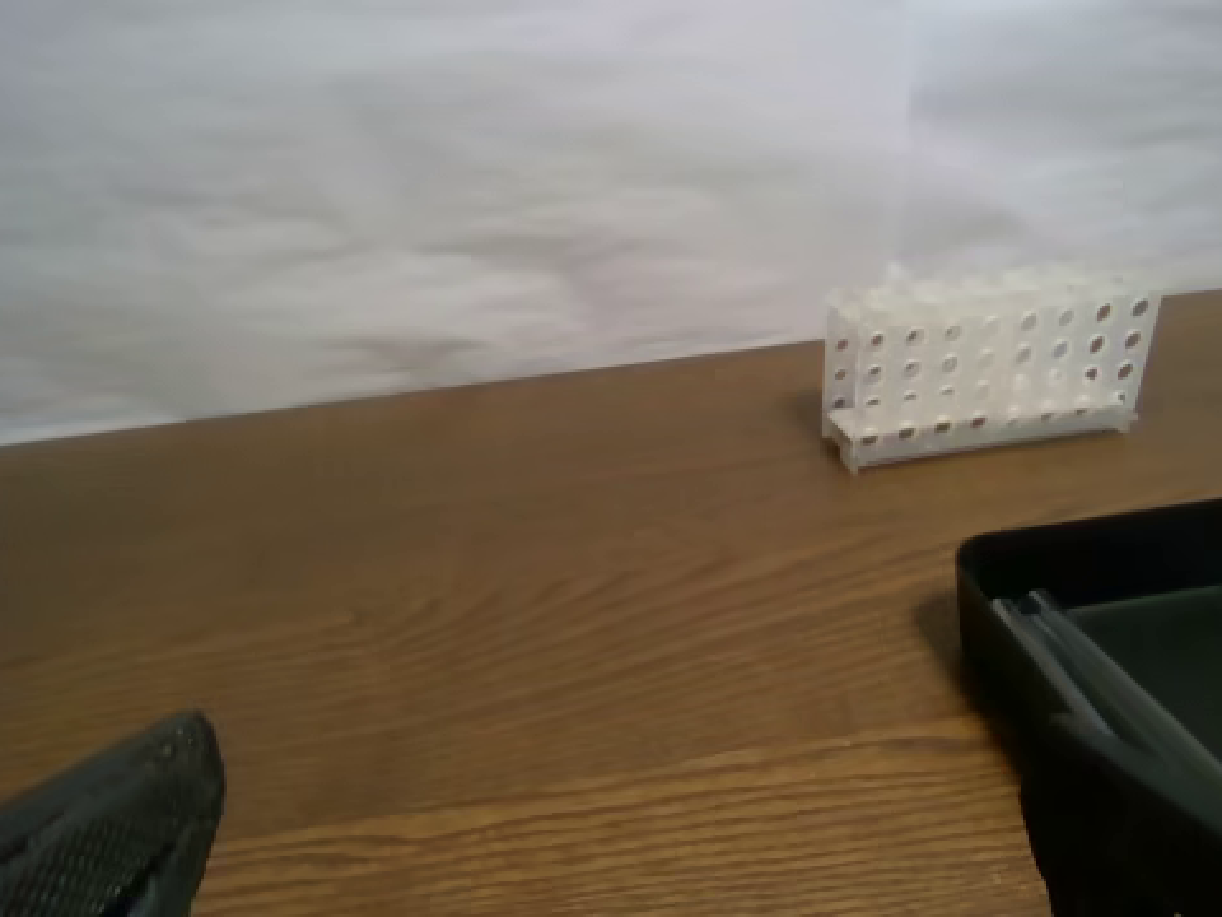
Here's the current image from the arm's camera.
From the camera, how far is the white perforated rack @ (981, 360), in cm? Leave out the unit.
46.6
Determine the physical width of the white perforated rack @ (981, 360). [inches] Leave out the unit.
3.9
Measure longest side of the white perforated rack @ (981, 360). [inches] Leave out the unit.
7.4
